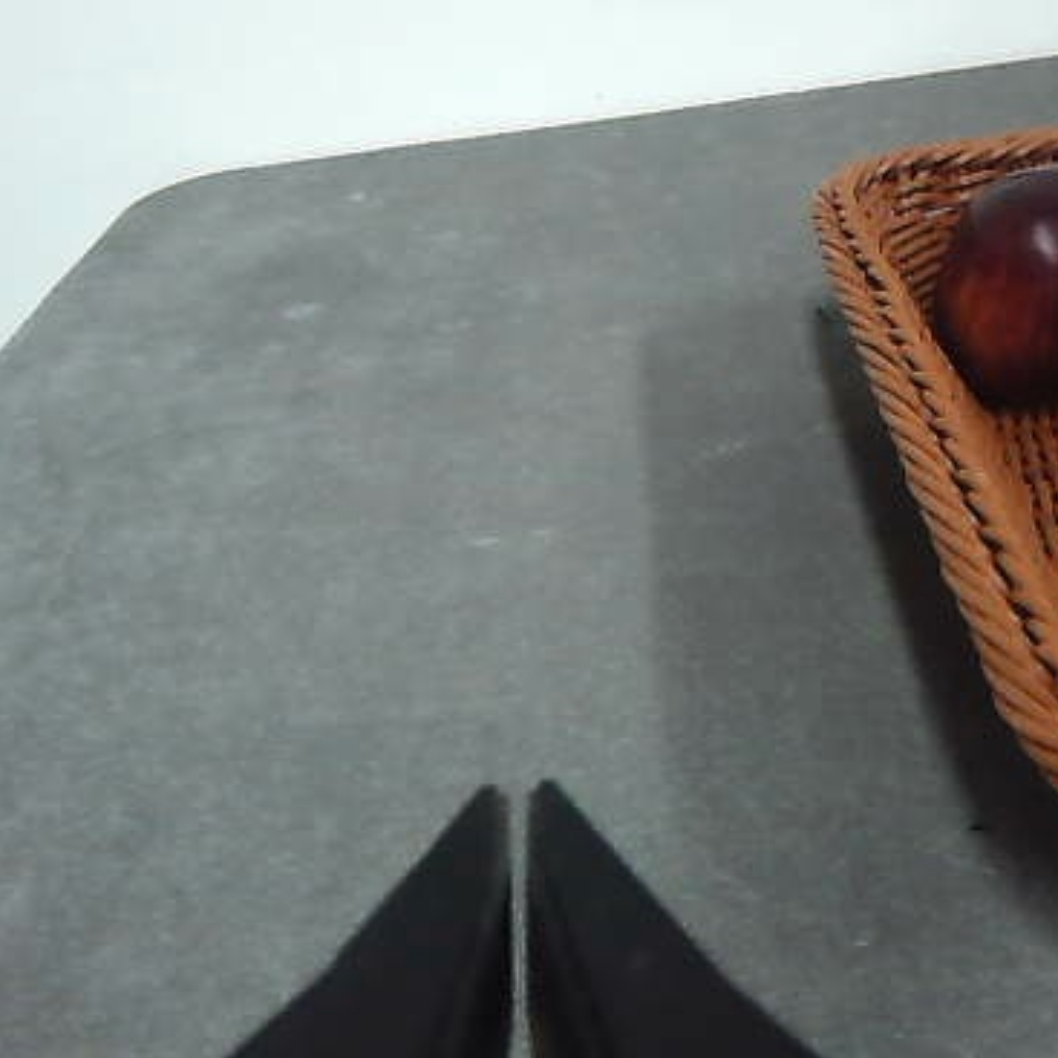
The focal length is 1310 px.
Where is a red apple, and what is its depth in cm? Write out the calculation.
Position in the image: (1053, 283)
Opposite edges: (1052, 165), (1052, 396)
Span in the image = 396 − 165 = 231 px
True span ≈ 6.2 cm
Distance from the camera = focal length × true span / span in the image = 1310 × 6.2 / 231 = 35.2 cm
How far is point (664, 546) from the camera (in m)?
0.36
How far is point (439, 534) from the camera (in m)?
0.39
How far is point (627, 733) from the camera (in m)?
0.30
